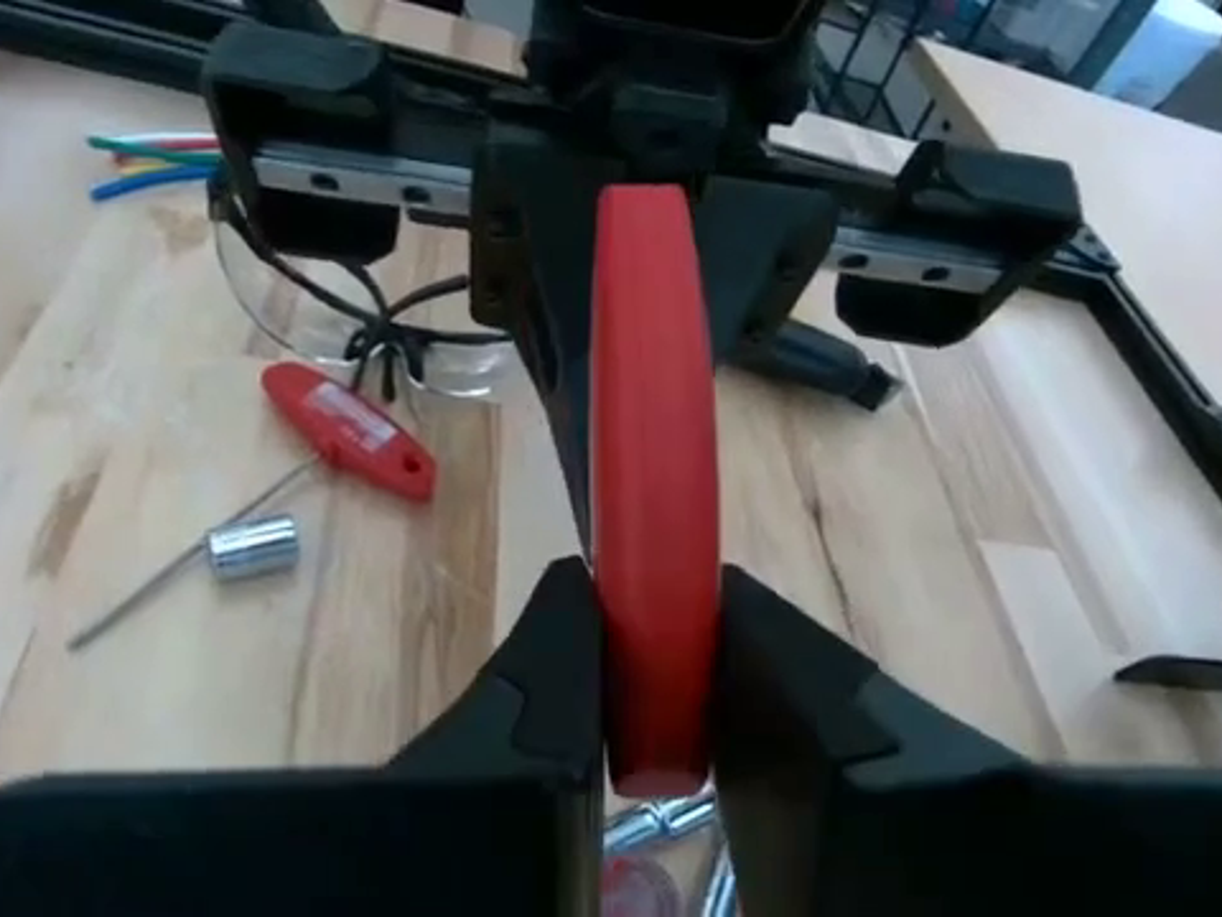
1. Estimate the red-handled key at (x=365, y=447)'s real width, not how big it looks in the image. Use a full sentence.
From the image, the width of the red-handled key at (x=365, y=447) is estimated at 2.6 cm.
2. Estimate the physical length of the red-handled key at (x=365, y=447) from the picture. Use a full sentence.
The length of the red-handled key at (x=365, y=447) is about 7.8 cm.
3. How much distance lies between the thin metal shaft at (x=133, y=599) and the red-handled key at (x=365, y=447), point to point? Use a full sentence.
Measured in 3D, the distance from the thin metal shaft at (x=133, y=599) to the red-handled key at (x=365, y=447) is 8.9 cm.
4. Depth estimate for the thin metal shaft at (x=133, y=599), please. Use a full sentence.
Along the camera's viewing axis, the thin metal shaft at (x=133, y=599) is 24.6 cm out.
5. Range to the red-handled key at (x=365, y=447)? Use a full sentence.
The red-handled key at (x=365, y=447) lies at roughly 29.6 cm from the camera.
